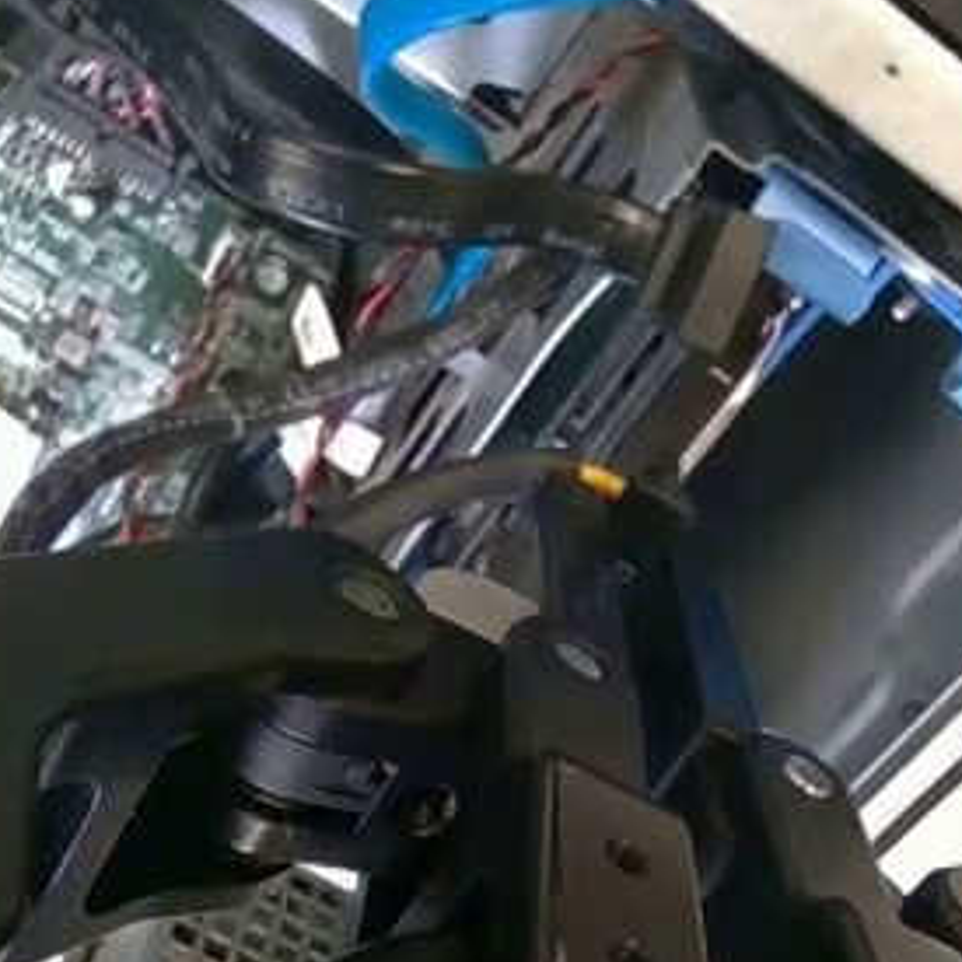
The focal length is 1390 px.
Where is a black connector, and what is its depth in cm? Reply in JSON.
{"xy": [701, 292], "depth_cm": 13.6}
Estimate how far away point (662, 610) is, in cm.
15.0
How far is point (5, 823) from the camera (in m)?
0.074
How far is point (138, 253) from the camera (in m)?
0.298
